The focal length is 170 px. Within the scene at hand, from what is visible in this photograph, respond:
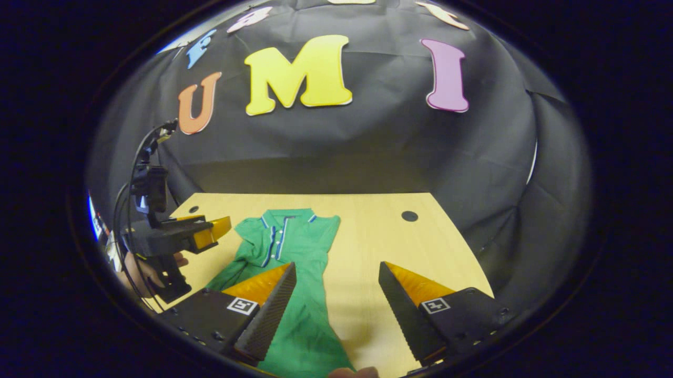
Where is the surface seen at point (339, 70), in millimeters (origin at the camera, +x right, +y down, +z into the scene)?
(6, -396, 353)

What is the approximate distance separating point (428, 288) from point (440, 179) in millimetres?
578

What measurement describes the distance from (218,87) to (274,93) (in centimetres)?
28.1

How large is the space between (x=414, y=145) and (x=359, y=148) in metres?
0.17

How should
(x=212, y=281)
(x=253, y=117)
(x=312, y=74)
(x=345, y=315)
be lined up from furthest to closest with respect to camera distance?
(x=253, y=117) → (x=312, y=74) → (x=212, y=281) → (x=345, y=315)

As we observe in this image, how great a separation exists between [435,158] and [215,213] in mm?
822

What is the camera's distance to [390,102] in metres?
0.38

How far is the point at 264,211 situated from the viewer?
0.53 metres

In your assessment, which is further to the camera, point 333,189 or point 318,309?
point 333,189

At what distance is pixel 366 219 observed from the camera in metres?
0.49

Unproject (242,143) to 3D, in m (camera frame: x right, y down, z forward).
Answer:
(-0.325, -0.196, 0.487)

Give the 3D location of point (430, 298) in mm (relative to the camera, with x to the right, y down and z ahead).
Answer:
(57, 74, 71)

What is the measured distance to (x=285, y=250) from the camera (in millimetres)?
375

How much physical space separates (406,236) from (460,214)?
0.34 metres

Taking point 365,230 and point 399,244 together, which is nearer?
point 399,244

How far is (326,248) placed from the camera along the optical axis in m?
0.39

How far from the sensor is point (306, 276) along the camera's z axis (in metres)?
0.31

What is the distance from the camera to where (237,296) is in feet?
0.24

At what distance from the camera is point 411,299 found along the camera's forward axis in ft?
0.25

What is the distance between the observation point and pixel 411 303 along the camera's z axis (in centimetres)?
7.2

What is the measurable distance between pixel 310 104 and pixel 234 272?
21.10 inches

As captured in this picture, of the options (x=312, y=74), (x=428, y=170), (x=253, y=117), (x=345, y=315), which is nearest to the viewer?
(x=345, y=315)

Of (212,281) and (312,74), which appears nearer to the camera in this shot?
(212,281)
